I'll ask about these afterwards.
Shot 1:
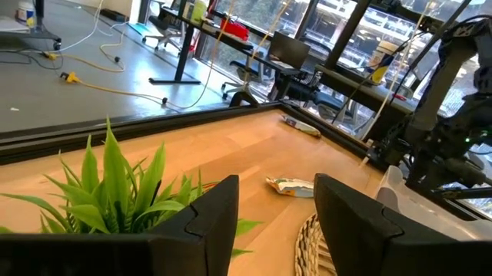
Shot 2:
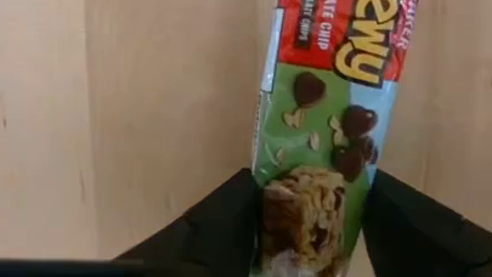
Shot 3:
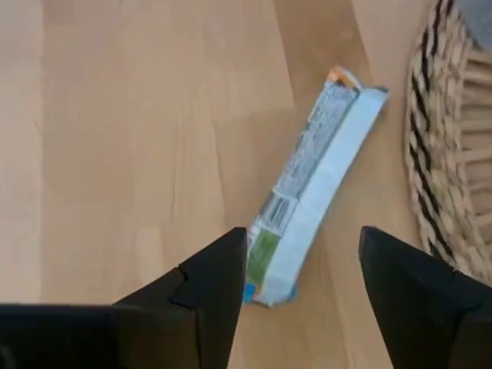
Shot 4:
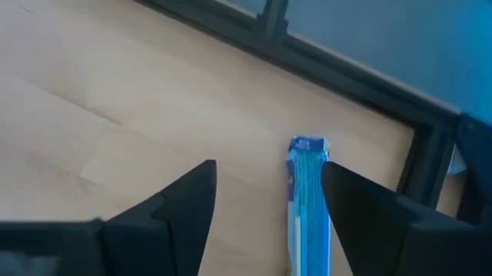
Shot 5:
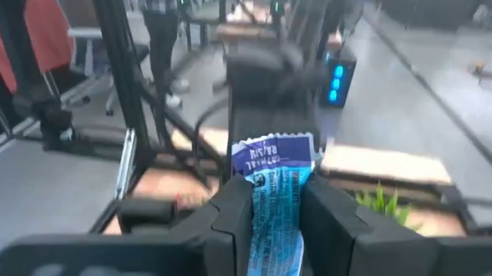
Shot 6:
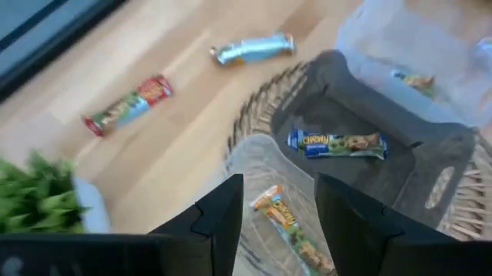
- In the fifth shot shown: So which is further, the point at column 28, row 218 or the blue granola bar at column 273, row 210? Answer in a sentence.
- The point at column 28, row 218, it's more distant.
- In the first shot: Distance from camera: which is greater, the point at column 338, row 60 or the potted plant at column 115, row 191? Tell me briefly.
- Farther: the point at column 338, row 60
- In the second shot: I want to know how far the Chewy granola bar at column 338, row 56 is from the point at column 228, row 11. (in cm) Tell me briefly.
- Around 3.1 cm, point to point.
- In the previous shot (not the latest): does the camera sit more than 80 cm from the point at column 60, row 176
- yes
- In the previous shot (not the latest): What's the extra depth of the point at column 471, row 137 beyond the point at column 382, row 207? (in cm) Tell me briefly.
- Roughly 188.3 cm farther from the camera.
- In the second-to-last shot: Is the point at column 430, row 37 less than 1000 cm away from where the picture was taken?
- yes
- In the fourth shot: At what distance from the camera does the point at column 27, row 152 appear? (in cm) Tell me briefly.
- Roughly 18.6 cm.
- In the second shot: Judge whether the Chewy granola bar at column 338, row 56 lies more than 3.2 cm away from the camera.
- yes
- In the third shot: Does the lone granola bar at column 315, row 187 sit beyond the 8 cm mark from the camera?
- yes
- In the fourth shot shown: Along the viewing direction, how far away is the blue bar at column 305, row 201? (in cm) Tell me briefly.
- 17.4 cm or so.
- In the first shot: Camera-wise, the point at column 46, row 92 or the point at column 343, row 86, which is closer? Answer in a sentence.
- It's the point at column 343, row 86.
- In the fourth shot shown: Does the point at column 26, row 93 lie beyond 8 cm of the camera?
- yes
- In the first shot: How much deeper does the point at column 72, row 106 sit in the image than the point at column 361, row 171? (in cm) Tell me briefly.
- By about 126.6 cm.
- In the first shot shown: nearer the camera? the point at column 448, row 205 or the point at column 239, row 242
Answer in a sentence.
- The point at column 239, row 242 is nearer.
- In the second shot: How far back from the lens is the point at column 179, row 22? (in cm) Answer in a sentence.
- It's about 9.6 cm away.
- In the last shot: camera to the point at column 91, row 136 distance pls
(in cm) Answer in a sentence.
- It's about 34.9 cm away.
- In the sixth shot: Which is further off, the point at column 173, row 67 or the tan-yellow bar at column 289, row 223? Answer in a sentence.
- The point at column 173, row 67 lies farther out.
